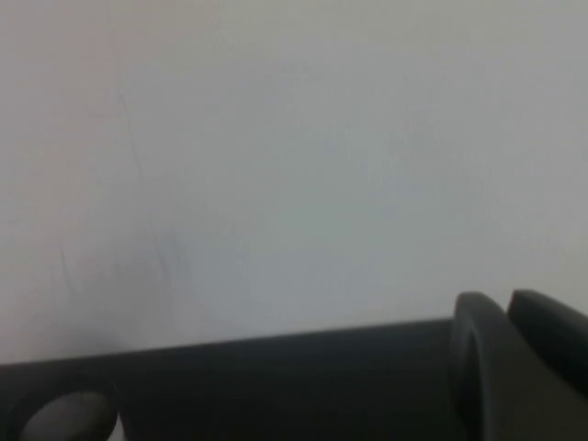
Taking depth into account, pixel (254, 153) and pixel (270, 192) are 0.046 m apart.
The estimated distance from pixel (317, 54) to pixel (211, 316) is 0.328 m.
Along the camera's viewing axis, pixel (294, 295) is 0.658 m out.
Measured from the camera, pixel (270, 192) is 0.597 m away.
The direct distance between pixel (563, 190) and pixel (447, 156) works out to 0.136 m.
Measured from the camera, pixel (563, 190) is 0.604 m away.
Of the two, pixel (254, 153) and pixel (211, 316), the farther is pixel (211, 316).
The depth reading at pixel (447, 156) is 0.585 m.
